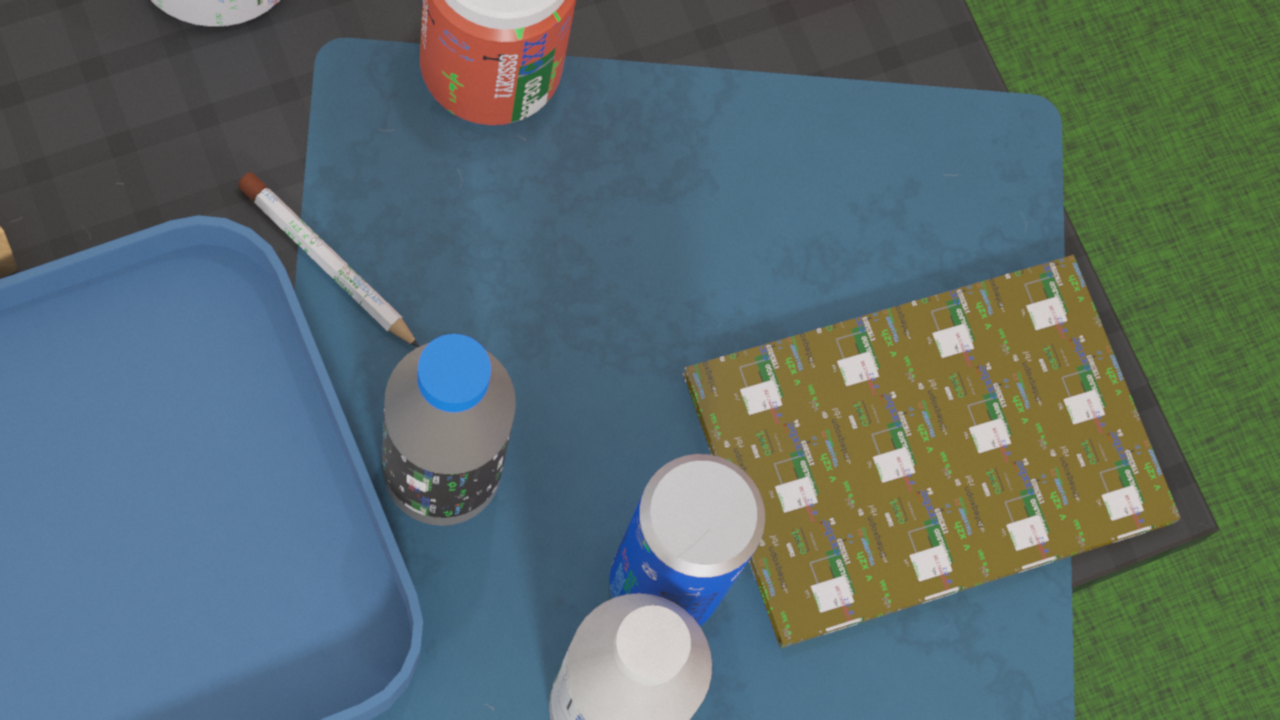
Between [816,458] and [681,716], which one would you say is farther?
[816,458]

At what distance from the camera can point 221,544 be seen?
3.582 feet

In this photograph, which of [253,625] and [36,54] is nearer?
[253,625]

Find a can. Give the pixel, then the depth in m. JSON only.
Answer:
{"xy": [690, 534], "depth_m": 0.983}

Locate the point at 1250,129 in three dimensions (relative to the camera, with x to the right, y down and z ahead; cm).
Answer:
(53.2, -20.1, 205.9)

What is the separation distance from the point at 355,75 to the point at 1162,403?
1.00 metres

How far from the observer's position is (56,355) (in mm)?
1111

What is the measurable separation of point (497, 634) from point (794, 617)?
5.47 inches

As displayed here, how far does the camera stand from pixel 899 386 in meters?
1.15

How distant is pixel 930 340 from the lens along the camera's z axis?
45.52 inches

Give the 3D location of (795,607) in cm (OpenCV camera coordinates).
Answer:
(7.3, 11.6, 110.7)

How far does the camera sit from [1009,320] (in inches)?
45.84

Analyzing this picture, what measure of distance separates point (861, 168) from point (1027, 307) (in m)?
0.11

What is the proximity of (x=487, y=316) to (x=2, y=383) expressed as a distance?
0.23 m

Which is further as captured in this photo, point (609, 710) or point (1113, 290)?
point (1113, 290)

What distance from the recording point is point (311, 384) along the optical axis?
1121 mm

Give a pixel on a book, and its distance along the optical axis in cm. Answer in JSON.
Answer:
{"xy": [932, 448], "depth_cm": 113.9}

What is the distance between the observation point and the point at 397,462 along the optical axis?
104.2 cm

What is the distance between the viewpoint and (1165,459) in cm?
116.1
